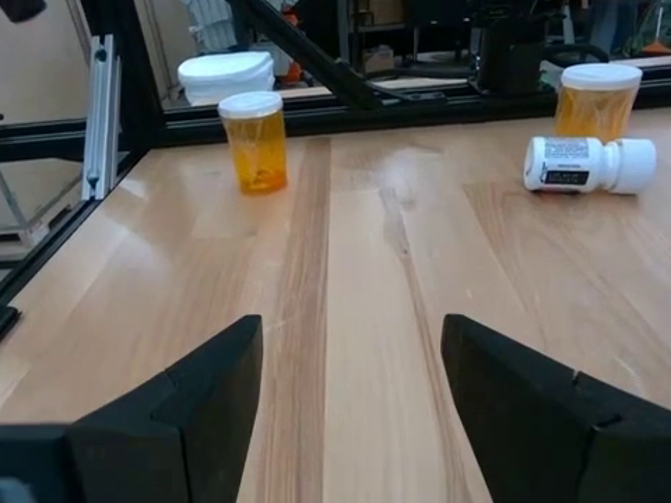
What distance is there between the surface at (582, 341) and the surface at (220, 31)?
A: 4320 mm
B: 2345 mm
C: 1273 mm

B: 2345 mm

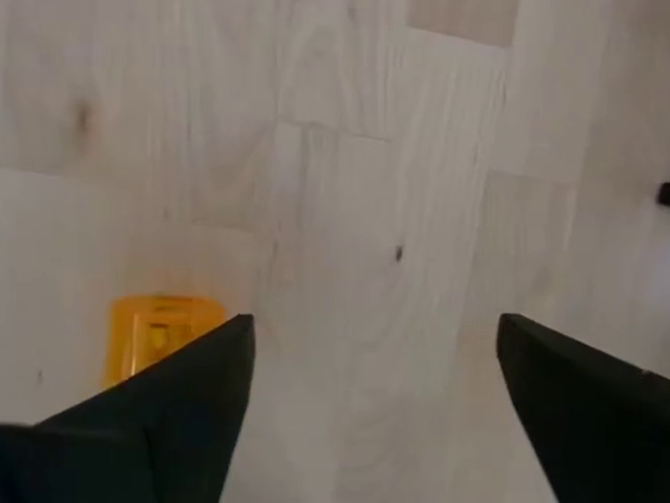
What distance is there between the surface at (78, 340) and the surface at (518, 190)?
A: 101 mm
B: 189 mm

B: 189 mm

